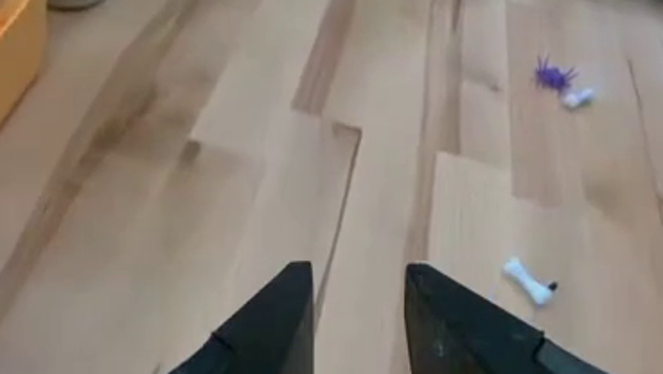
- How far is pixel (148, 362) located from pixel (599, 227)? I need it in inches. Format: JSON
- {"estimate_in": 9.4}
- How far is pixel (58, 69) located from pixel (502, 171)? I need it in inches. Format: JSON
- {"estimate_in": 10.0}
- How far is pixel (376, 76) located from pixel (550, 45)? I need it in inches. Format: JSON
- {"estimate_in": 6.0}
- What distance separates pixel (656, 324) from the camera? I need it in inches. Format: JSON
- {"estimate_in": 11.1}
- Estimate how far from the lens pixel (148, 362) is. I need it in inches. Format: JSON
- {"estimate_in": 8.7}
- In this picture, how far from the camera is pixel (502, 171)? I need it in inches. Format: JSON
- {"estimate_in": 13.1}
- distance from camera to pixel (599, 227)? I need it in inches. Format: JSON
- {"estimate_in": 12.5}
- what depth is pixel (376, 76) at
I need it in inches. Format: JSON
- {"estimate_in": 14.4}
